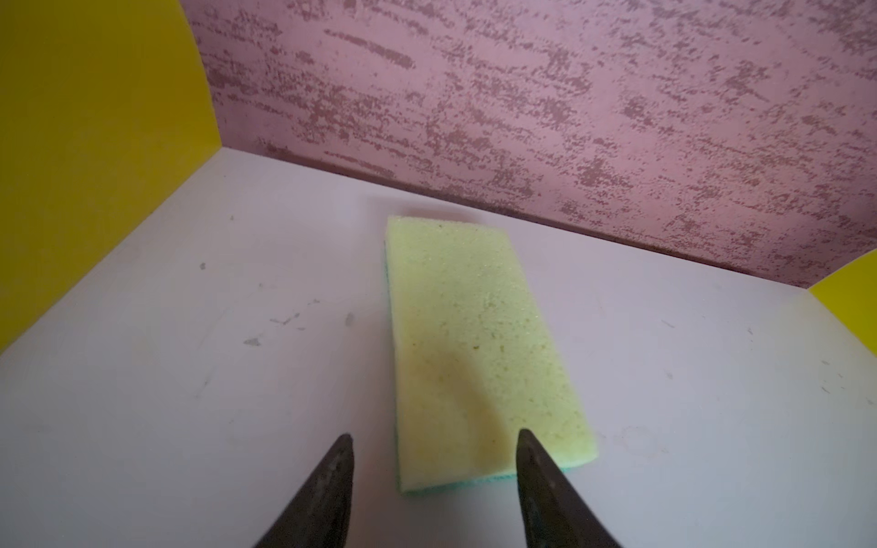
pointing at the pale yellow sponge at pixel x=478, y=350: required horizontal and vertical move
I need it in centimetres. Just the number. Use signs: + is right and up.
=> [1.8, 0.2]
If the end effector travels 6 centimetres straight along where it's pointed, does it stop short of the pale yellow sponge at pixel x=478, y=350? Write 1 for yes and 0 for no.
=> 0
